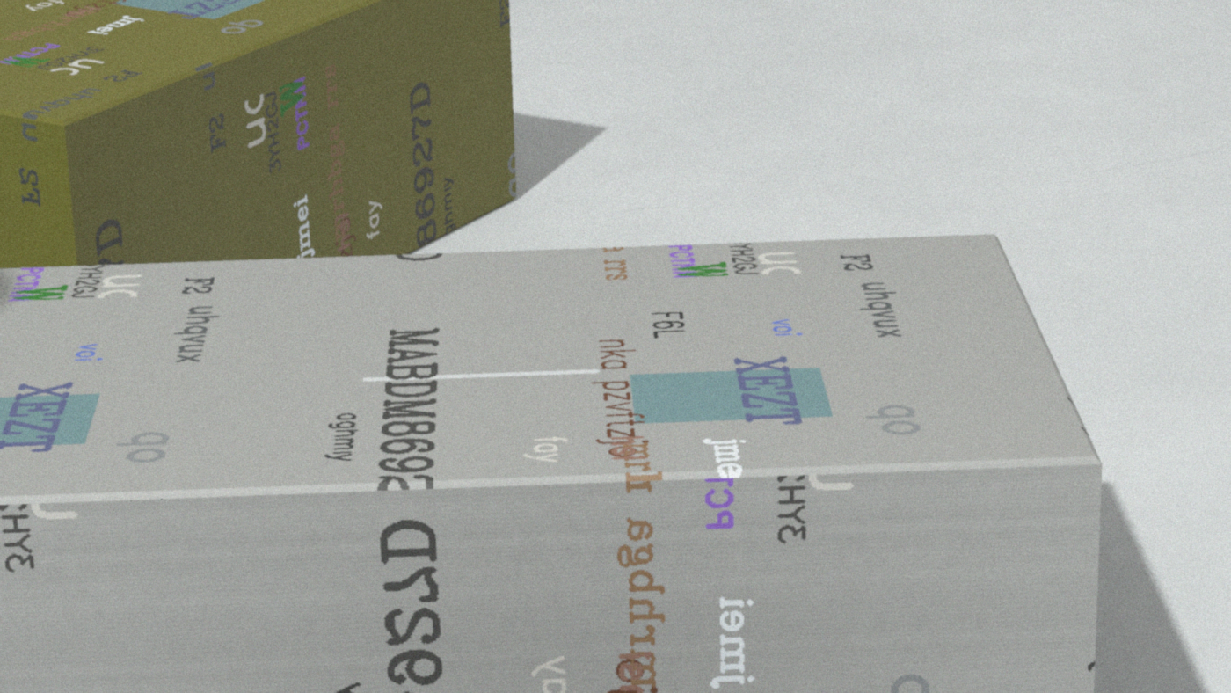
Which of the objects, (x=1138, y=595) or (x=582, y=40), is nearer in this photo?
(x=1138, y=595)

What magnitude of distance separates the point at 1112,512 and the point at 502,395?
6.05 inches

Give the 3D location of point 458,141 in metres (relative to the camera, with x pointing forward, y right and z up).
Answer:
(0.679, -0.034, 0.045)

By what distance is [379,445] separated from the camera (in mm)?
410

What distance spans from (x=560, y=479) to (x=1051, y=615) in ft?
0.221

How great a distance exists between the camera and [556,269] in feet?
1.548

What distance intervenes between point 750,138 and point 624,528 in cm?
35.0

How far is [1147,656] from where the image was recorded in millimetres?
488

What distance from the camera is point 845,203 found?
2.283ft

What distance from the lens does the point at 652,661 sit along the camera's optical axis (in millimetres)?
409

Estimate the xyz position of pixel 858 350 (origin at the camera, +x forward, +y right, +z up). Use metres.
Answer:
(0.438, 0.034, -0.001)

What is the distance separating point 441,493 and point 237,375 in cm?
4.9

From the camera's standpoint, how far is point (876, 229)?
67.9 centimetres

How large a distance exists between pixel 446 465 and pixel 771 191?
1.021 feet

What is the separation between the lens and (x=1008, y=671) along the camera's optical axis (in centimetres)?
41.1

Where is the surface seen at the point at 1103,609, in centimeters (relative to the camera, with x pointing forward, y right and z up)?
(50.4, 7.9, -4.2)

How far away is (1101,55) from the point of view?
800 mm

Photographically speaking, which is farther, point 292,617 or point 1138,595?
point 1138,595

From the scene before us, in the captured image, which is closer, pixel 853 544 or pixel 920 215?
pixel 853 544

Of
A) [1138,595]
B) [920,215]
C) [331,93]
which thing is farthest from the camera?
[920,215]

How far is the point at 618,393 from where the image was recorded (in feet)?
1.394

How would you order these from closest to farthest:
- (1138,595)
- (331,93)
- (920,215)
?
(1138,595), (331,93), (920,215)

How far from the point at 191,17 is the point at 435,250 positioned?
3.04 inches
